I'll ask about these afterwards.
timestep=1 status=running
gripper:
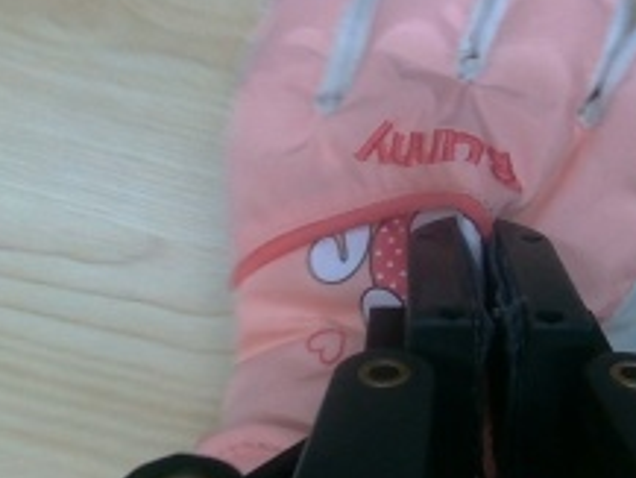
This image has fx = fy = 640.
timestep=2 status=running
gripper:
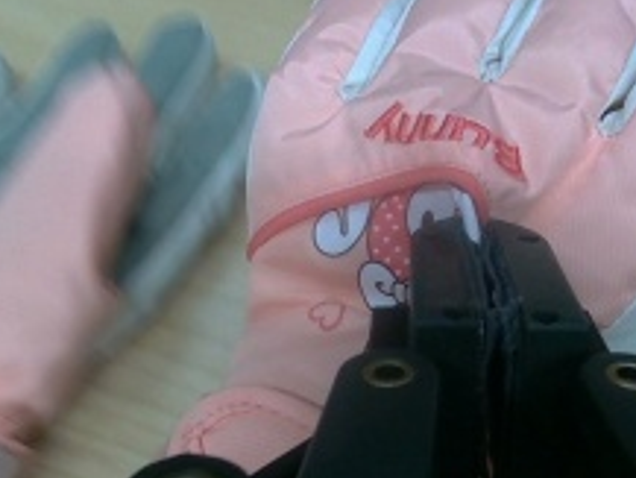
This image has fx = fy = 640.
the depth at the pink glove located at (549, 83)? 13.8 cm.
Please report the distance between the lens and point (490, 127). 13.2 cm.
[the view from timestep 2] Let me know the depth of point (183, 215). 20.9 cm.
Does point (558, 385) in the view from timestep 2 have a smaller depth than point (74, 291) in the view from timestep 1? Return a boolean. True
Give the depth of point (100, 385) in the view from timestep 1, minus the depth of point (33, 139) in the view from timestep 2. -4.7 cm.
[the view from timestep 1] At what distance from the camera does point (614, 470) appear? 6.0 cm.
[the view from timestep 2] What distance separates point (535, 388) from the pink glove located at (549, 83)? 8.6 cm.
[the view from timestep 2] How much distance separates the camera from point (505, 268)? 9.1 cm.
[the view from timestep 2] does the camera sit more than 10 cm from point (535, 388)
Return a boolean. False
